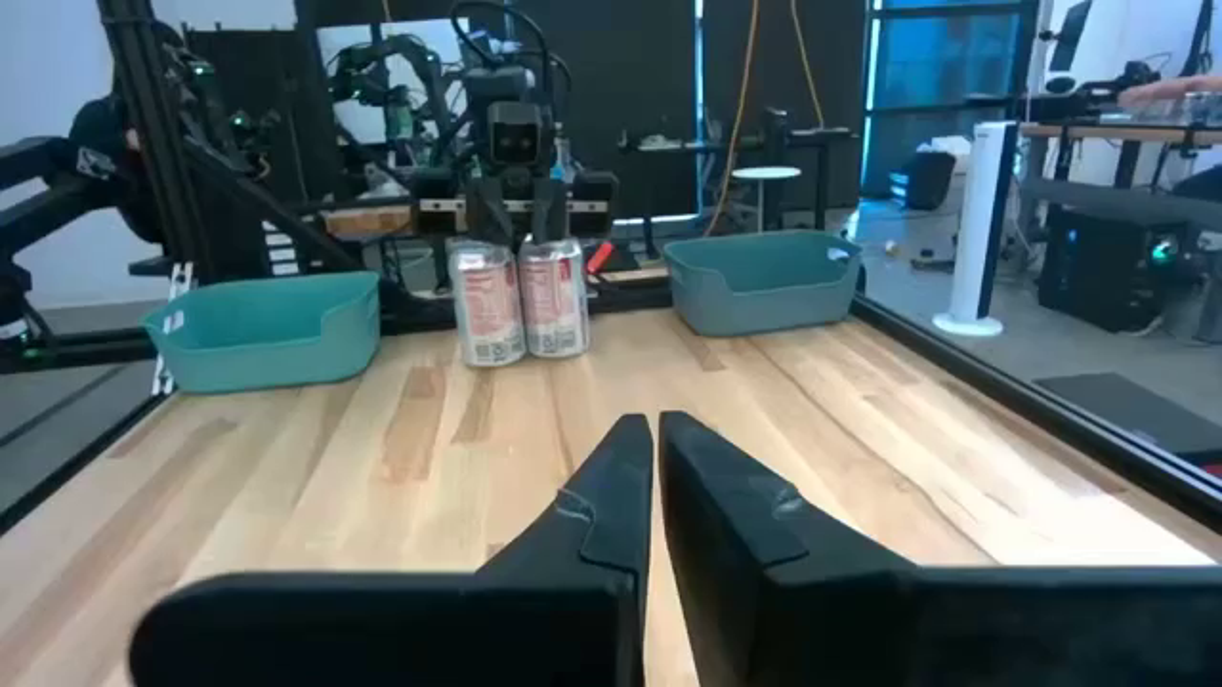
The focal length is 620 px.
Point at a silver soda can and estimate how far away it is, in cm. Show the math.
Position in the image: (548, 266)
Edge pixels: (549, 242), (559, 355)
Apparent span = √((559 − 549)² + (355 − 242)²) = 113 px
True span ≈ 11.4 cm
Distance = focal length × true span ÷ apparent span = 620 × 11.4 ÷ 113 = 62.5 cm
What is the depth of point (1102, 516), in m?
0.367
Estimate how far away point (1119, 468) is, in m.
0.405
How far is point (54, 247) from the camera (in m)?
3.396
